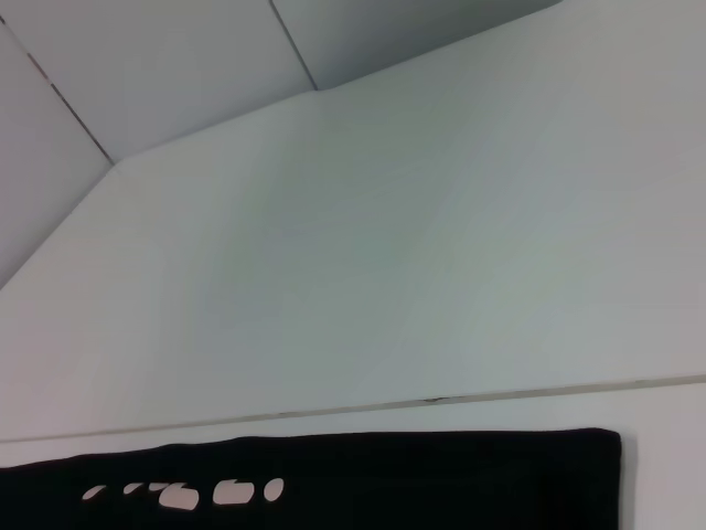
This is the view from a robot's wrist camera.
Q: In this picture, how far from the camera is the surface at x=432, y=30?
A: Approximately 86.1 cm
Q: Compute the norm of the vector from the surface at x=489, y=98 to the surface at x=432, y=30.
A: Approximately 21.8 cm
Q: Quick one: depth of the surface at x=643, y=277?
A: Approximately 40.8 cm
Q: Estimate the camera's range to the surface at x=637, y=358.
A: Approximately 36.6 cm
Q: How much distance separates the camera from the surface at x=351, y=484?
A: Approximately 37.6 cm
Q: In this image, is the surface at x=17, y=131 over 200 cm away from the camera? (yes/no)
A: No
